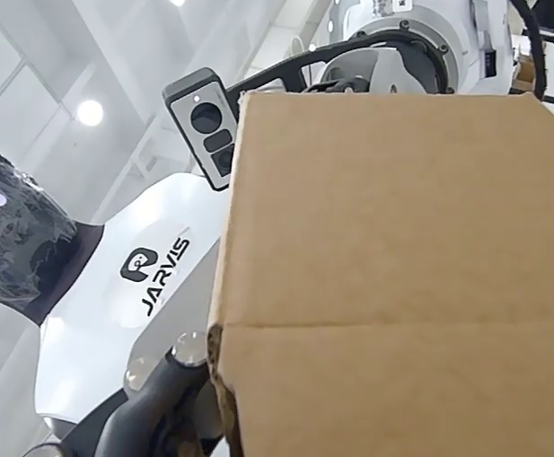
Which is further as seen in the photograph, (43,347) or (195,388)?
(43,347)

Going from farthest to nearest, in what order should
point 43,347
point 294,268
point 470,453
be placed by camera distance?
point 43,347 > point 294,268 > point 470,453

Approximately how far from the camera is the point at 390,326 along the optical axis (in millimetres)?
67

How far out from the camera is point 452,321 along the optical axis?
6.7cm

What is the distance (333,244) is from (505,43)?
328 millimetres

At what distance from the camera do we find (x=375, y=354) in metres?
0.06

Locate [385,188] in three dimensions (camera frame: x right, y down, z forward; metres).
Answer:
(0.022, -0.008, 0.091)

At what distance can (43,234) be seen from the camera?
1.542ft

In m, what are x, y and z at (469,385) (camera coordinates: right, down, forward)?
(0.027, 0.023, 0.059)

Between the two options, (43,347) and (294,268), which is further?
(43,347)

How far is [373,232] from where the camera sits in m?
0.08

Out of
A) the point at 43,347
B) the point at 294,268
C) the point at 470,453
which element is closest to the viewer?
the point at 470,453

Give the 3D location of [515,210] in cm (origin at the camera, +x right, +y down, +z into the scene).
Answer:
(4.8, -0.3, 8.5)

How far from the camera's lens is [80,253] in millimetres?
481

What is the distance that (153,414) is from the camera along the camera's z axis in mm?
75

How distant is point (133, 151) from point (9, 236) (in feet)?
15.32

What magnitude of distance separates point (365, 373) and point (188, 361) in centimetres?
3.9

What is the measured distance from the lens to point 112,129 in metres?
4.74

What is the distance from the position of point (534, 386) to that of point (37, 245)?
50.0 centimetres

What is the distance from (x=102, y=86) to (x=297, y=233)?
16.572 feet

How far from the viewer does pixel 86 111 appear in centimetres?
448.1

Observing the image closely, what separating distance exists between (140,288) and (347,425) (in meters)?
0.33

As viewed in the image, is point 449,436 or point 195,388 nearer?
point 449,436
